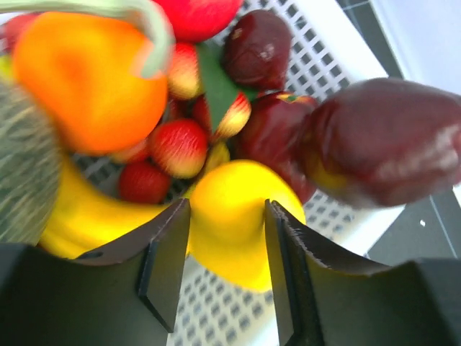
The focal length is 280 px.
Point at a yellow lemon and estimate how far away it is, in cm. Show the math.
Pixel: (227, 237)
Edge pixels: (214, 272), (268, 169)
Size in the image = √((268 - 214)² + (272 - 169)²) = 116 px
Real size ≈ 6.6 cm
Depth = focal length × real size / size in the image = 280 × 6.6 / 116 = 15.9 cm
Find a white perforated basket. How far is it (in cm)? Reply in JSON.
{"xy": [218, 313], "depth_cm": 17.3}
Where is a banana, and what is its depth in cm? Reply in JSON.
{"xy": [87, 219], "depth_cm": 16.1}
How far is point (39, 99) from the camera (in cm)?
13.2
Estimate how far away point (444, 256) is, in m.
0.313
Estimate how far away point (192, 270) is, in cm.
22.5
